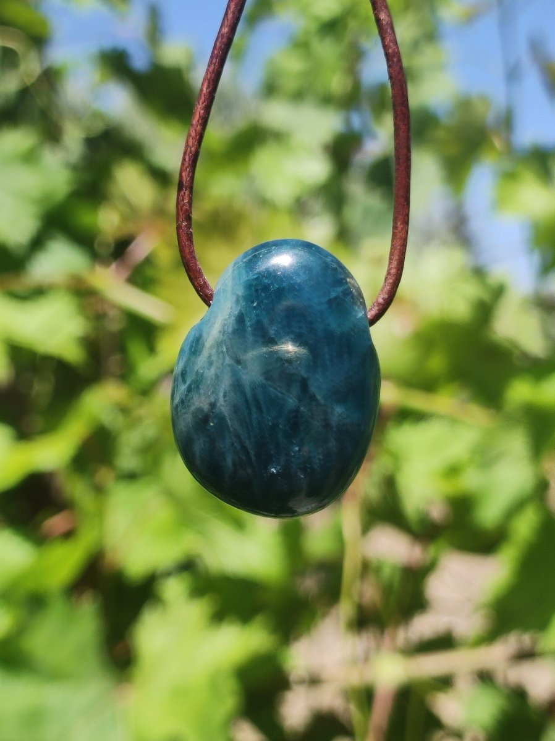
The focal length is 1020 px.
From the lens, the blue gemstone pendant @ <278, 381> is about 0.095 metres away.
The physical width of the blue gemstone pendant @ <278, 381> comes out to 0.019 metres.
